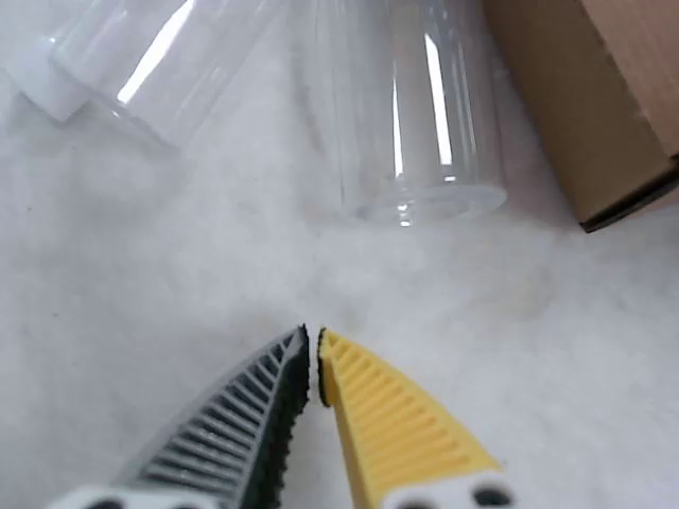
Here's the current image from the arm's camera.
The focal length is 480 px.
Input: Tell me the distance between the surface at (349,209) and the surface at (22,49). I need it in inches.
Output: 5 inches
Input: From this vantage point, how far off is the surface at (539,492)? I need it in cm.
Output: 13 centimetres
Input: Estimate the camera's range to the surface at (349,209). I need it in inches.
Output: 6 inches
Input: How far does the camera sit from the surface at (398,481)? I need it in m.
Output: 0.08 metres
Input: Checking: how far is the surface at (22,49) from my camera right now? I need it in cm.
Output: 18 centimetres
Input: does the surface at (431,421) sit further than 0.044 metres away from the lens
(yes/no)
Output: Yes
